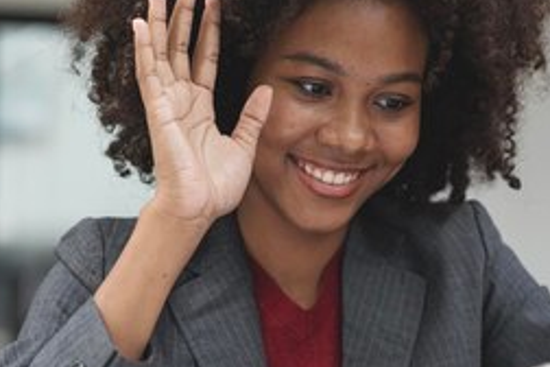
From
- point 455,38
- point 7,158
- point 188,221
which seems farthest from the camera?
point 7,158

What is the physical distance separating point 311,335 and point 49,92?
455 centimetres

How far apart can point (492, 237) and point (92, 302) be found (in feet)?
1.93

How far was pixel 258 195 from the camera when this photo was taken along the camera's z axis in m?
1.79

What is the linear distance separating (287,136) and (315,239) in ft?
0.50

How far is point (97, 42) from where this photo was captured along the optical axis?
6.11 feet

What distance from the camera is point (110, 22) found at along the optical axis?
6.00 feet

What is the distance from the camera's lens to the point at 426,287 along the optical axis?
1793 millimetres

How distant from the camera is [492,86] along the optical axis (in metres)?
1.86

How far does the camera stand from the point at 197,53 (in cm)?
167

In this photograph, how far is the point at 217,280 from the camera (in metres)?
1.70

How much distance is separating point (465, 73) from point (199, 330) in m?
0.47

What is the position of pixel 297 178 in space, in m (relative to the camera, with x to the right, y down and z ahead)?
(0.02, -0.01, 1.73)

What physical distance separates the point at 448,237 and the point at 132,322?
506 mm

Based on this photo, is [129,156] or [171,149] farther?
[129,156]

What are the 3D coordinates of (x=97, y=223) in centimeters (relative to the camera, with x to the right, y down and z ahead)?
(-19, 4, 173)

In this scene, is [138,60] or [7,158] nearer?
[138,60]

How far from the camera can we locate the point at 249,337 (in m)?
1.67

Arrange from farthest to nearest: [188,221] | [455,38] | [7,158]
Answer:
[7,158], [455,38], [188,221]

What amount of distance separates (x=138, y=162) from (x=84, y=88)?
0.13 m

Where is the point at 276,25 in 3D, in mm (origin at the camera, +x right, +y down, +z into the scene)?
(1, -170, 1735)

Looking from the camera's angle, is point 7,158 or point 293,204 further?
point 7,158

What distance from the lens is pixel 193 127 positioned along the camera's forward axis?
161cm
